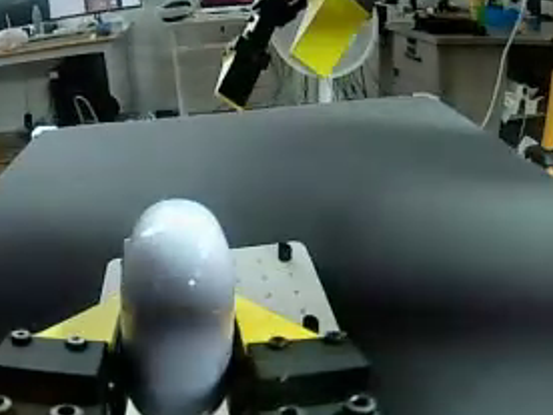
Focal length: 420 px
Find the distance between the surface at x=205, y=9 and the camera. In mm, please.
2150 millimetres
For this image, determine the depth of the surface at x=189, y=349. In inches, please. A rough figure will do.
3 inches
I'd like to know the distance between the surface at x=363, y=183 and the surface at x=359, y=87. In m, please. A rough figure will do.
1.66 metres
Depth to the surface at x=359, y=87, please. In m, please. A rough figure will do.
1.98 metres
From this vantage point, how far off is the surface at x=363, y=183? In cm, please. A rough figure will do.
44 centimetres
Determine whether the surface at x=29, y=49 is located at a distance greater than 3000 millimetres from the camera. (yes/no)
no
